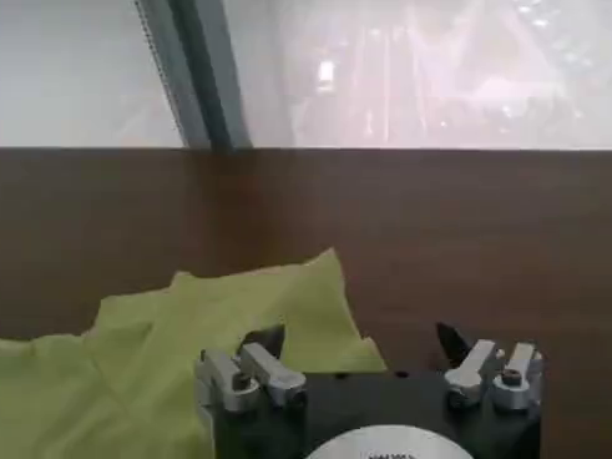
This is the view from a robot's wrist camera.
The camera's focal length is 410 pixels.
additional distance the surface at (51,278) beyond the surface at (258,298): 4.3 centimeters
the surface at (129,258) depth: 32.0 centimeters
the surface at (292,253) to the surface at (415,257) straight line: 9.0 centimeters
measured depth of the surface at (324,90): 55.5 centimeters
the surface at (0,342) depth estimate: 27.1 centimeters
distance the surface at (51,278) to the surface at (129,258): 5.5 centimeters
